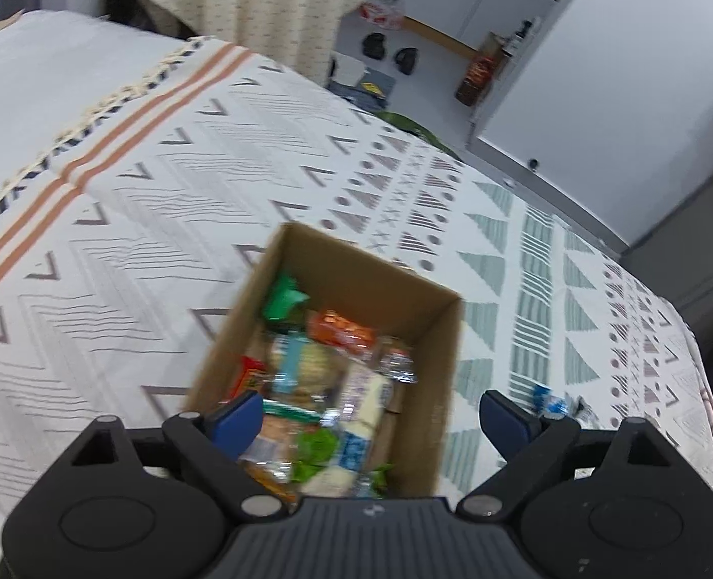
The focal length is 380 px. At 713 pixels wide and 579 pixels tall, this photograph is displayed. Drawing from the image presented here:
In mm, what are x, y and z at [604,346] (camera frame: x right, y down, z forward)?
(361, 81, 461)

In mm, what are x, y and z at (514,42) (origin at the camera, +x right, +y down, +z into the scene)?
(680, -1100, 1297)

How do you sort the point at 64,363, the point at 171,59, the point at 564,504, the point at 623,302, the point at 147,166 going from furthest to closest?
the point at 623,302 > the point at 171,59 > the point at 147,166 > the point at 64,363 > the point at 564,504

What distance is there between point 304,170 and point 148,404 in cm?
33.5

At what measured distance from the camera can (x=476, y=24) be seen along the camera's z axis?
193.8 cm

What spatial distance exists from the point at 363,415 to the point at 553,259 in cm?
41.5

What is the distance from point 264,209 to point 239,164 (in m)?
0.085

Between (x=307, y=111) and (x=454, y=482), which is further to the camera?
(x=307, y=111)

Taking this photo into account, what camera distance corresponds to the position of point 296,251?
0.972 feet

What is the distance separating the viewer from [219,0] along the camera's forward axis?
0.521 metres

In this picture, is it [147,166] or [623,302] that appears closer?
[147,166]

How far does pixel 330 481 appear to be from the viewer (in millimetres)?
238

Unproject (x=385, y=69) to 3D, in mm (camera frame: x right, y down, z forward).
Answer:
(134, -1102, 1652)

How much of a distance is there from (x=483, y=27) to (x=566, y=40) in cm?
128.8

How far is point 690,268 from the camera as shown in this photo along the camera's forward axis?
3.363 ft

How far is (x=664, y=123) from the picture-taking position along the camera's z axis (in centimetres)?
98.5

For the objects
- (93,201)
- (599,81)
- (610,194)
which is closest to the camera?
(93,201)

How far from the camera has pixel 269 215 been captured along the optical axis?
40.6 centimetres

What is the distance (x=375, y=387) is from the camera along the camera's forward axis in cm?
28.8

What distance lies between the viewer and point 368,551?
0.155 feet

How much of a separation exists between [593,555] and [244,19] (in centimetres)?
84.0

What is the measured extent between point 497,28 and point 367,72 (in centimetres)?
114.9

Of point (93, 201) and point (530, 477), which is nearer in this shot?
point (530, 477)
